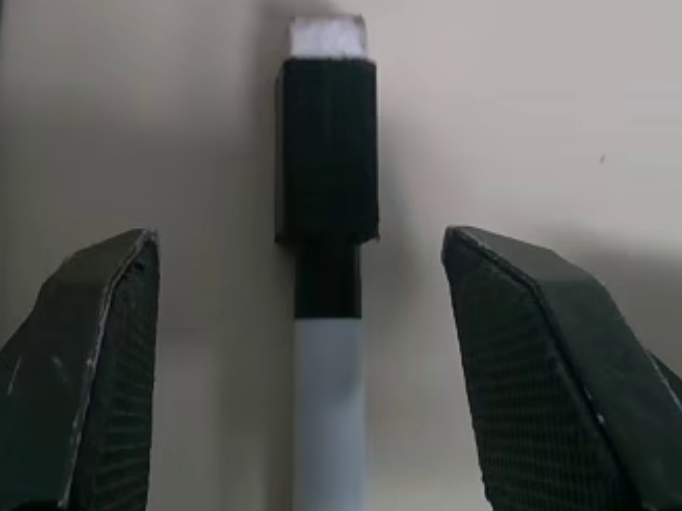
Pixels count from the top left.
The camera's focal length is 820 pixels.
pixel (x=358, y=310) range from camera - 106 millimeters
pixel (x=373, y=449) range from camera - 105 millimeters
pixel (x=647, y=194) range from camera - 117 millimeters
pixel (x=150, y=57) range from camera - 109 millimeters
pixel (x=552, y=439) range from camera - 77 millimeters
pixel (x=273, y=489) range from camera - 104 millimeters
